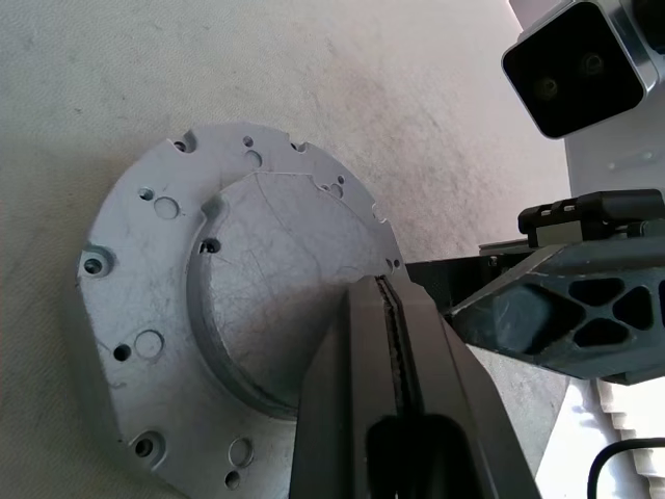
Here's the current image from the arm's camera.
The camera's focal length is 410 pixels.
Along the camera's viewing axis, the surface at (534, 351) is 9.4 cm out.
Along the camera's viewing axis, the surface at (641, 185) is 13.7 cm out.
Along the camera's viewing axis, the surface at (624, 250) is 9.1 cm out.
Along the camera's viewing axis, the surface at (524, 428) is 24.4 cm out.
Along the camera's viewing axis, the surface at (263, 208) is 10.2 cm out.
